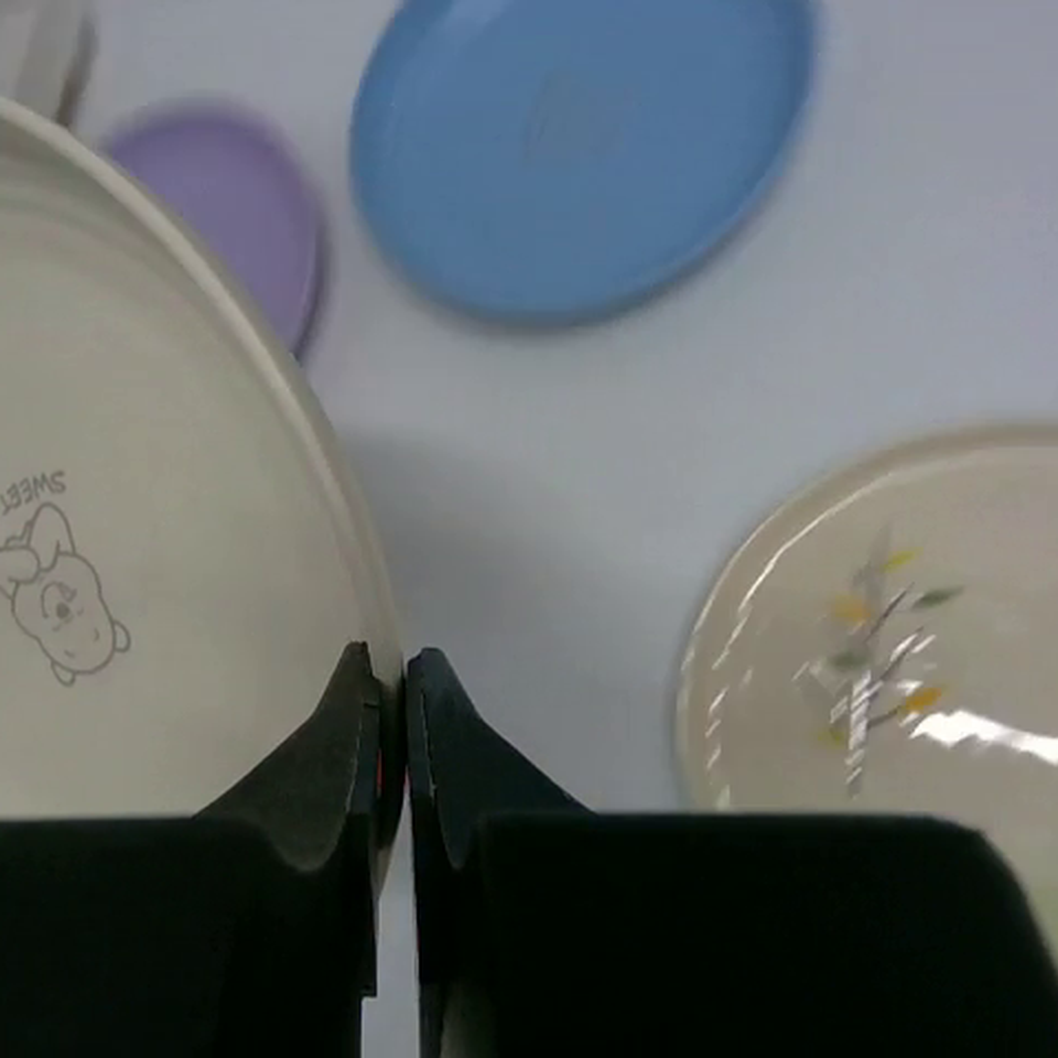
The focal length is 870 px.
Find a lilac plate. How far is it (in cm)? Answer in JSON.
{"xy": [210, 159], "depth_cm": 46.7}
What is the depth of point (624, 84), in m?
0.373
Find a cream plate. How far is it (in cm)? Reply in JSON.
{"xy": [38, 549], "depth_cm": 18.5}
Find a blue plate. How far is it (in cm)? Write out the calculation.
Location: (558, 153)
Endpoints: (351, 160), (781, 160)
Span in pixels = 781 - 351 = 430 px
Physical span ≈ 19.2 cm
Distance = focal length · physical span / span in pixels = 870 · 19.2 / 430 = 38.8 cm
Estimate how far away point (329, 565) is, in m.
0.151
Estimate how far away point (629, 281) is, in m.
0.350
